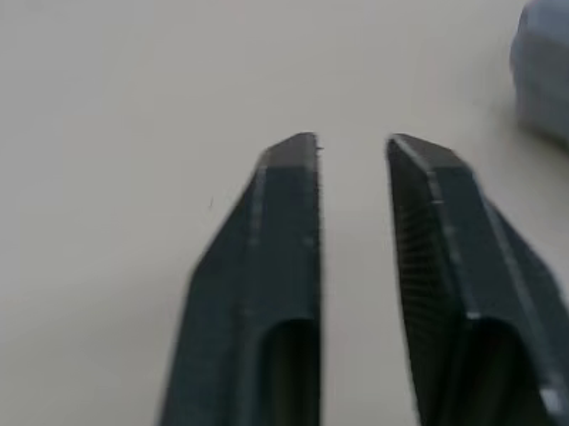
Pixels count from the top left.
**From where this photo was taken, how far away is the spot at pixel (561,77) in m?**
The spot at pixel (561,77) is at a depth of 0.152 m.

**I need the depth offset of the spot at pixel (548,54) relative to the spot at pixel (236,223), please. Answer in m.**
Behind the spot at pixel (236,223), at a greater camera distance, sits the spot at pixel (548,54), by 0.080 m.

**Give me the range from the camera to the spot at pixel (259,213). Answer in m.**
The z-distance from the camera to the spot at pixel (259,213) is 0.070 m.

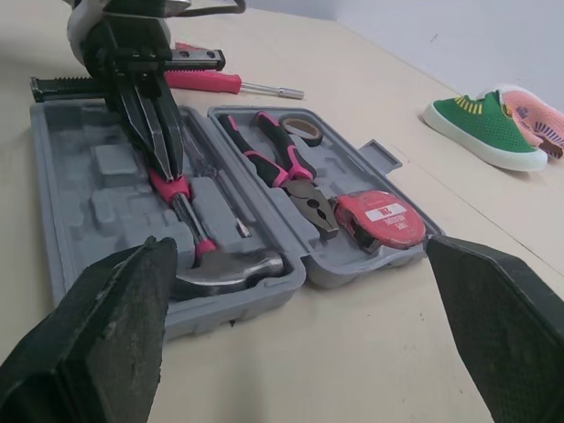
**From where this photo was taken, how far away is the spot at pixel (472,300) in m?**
The spot at pixel (472,300) is at a depth of 0.078 m.

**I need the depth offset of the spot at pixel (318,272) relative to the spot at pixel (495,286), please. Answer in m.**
Behind the spot at pixel (495,286), at a greater camera distance, sits the spot at pixel (318,272), by 0.144 m.

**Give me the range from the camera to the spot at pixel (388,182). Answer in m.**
The z-distance from the camera to the spot at pixel (388,182) is 0.305 m.

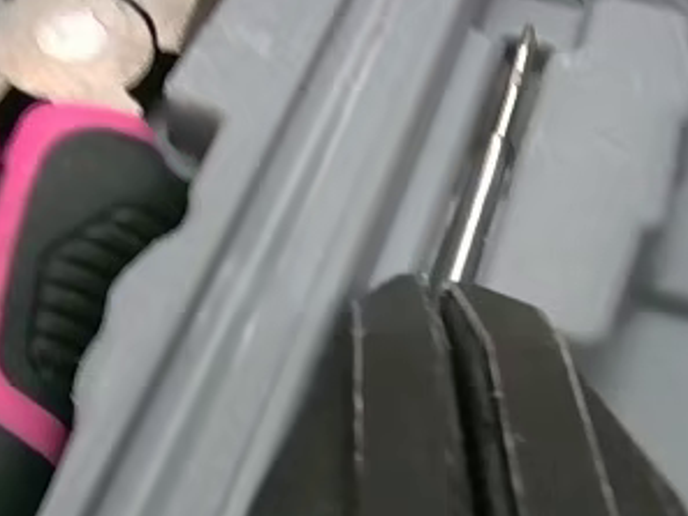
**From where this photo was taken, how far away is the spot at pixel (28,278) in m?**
The spot at pixel (28,278) is at a depth of 0.098 m.

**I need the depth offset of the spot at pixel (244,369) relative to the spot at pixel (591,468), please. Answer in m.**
Behind the spot at pixel (591,468), at a greater camera distance, sits the spot at pixel (244,369), by 0.027 m.

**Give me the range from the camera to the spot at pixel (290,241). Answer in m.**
The z-distance from the camera to the spot at pixel (290,241) is 0.102 m.

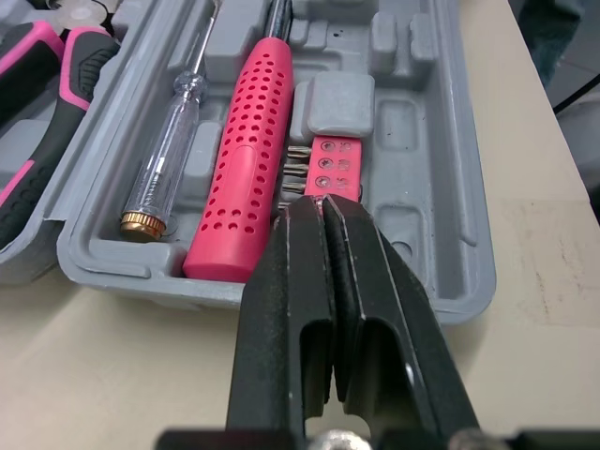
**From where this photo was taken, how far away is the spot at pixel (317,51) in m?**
The spot at pixel (317,51) is at a depth of 0.159 m.

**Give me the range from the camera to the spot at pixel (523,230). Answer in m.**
The z-distance from the camera to the spot at pixel (523,230) is 0.130 m.

